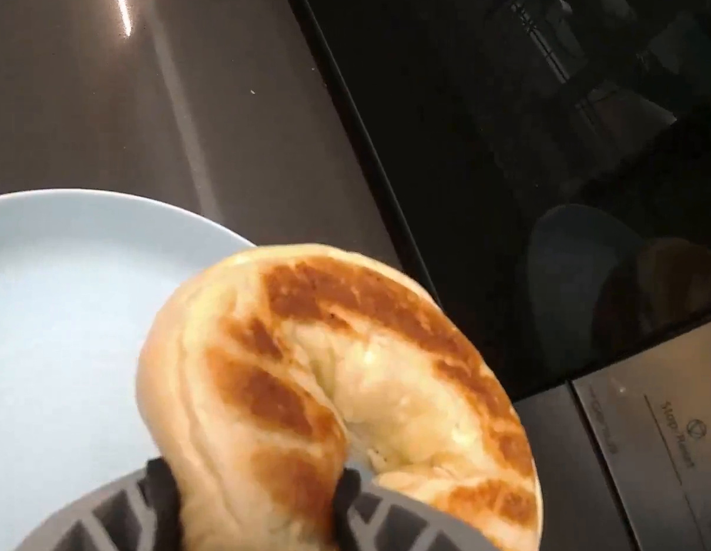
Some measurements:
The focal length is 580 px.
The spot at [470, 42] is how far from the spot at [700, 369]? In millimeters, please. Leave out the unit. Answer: 141
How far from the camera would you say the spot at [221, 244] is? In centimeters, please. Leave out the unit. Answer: 19.3
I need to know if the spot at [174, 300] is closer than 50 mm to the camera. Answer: Nope.
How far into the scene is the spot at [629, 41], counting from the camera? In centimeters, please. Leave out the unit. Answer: 17.9
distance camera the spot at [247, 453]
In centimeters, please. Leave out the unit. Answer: 9.1
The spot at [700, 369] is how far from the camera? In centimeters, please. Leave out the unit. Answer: 16.5
